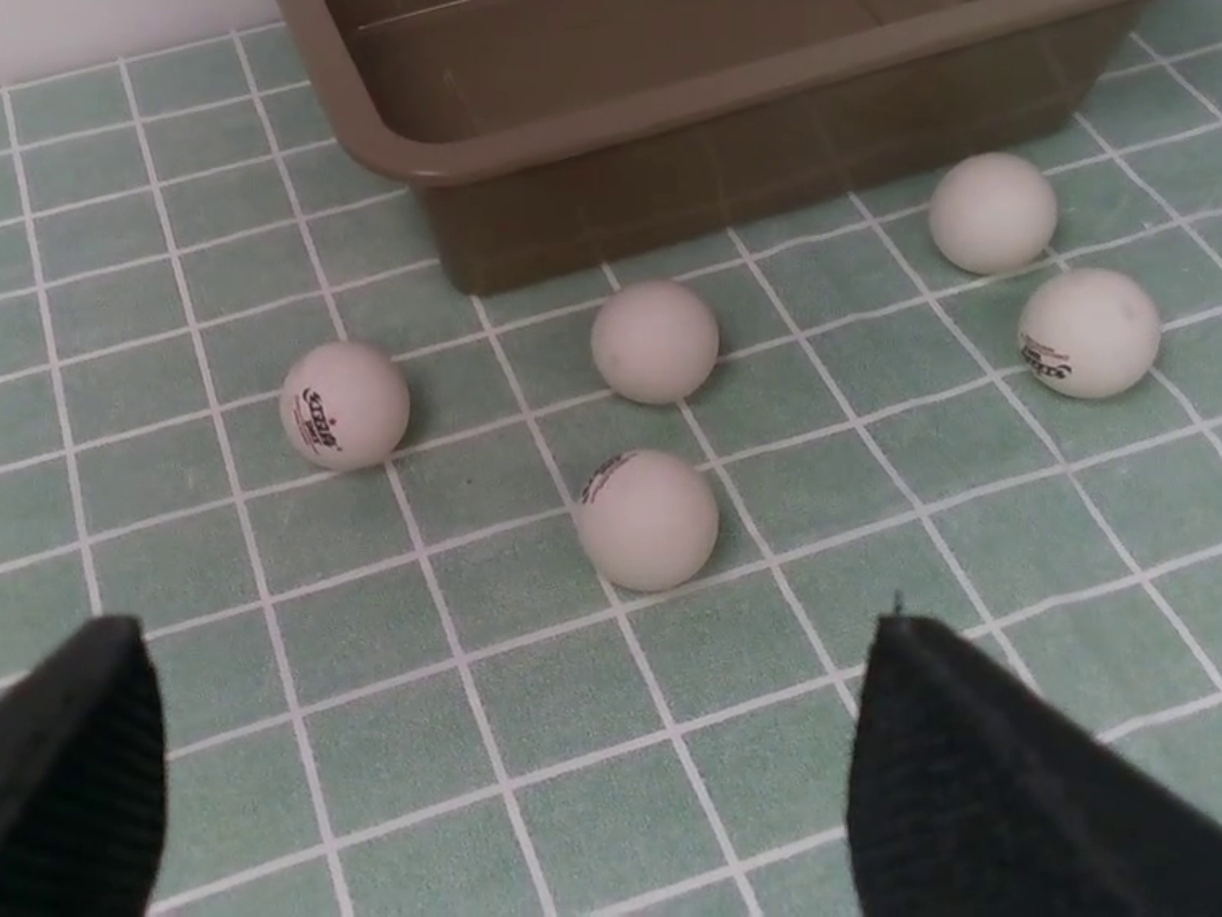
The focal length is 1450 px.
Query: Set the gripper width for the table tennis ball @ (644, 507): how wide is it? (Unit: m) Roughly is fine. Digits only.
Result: 0.04
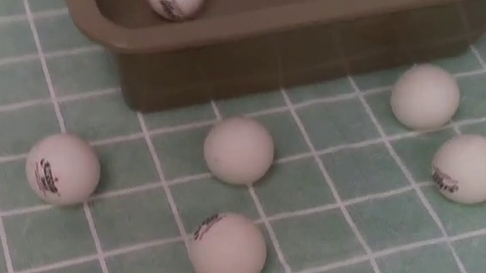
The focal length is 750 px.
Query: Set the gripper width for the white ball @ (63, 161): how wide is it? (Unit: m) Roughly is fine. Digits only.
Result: 0.04
